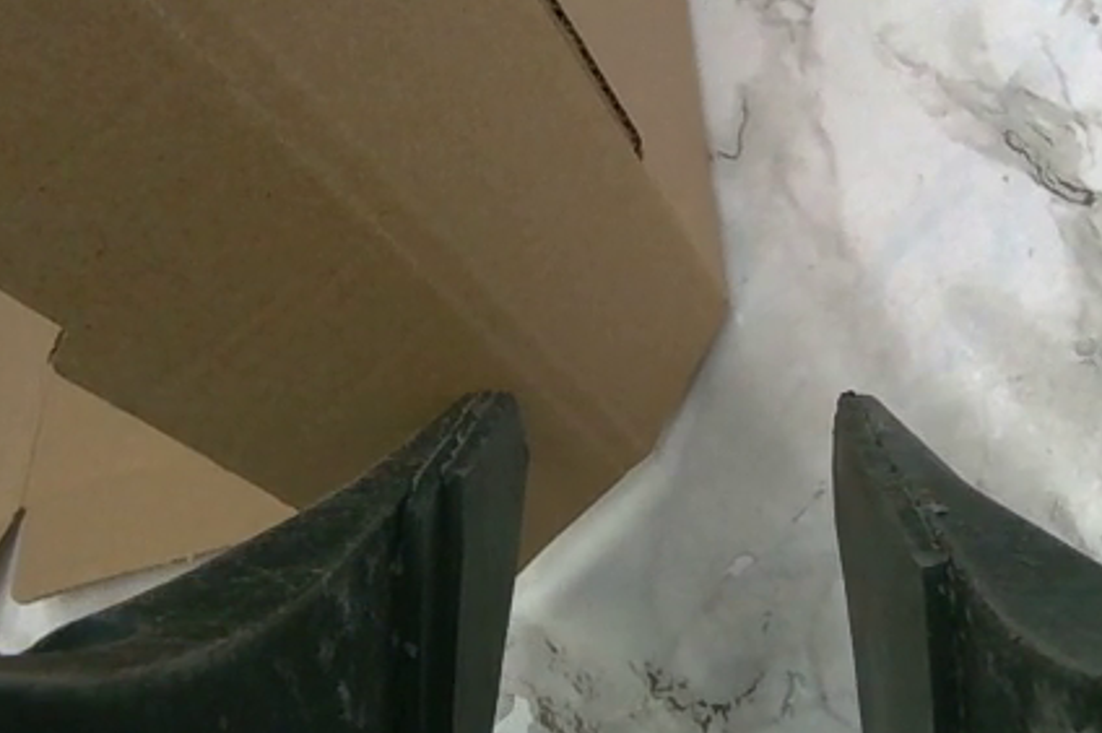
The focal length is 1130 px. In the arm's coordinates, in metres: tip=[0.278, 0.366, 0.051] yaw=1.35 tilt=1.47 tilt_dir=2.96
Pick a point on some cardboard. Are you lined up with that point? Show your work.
Cardboard: at (227, 53)
Where the gripper would land if it went straight down: (759, 517)
Error right in the picture ≈ -0.016 m
Error up in the picture ≈ 0.006 m
Picture right, in the arm's axes = (cos(yaw), sin(yaw)) = (cos(1.35), sin(1.35)) = (0.219, 0.976)
Picture up, in the arm's axes = (-sin(yaw), cos(yaw)) = (-0.976, 0.219)
Move = error right × picture right + error up × picture up = -0.016 × (0.219, 0.976) + 0.006 × (-0.976, 0.219) = (-0.009, -0.014) m
New position = tip + move = (0.278, 0.366) + (-0.009, -0.014) = (0.269, 0.352) m
Distance to move = √((-0.009)² + (-0.014)²) = 0.017 m
Lined up (within 0.02 m)? 0.017 < 0.02, so yes
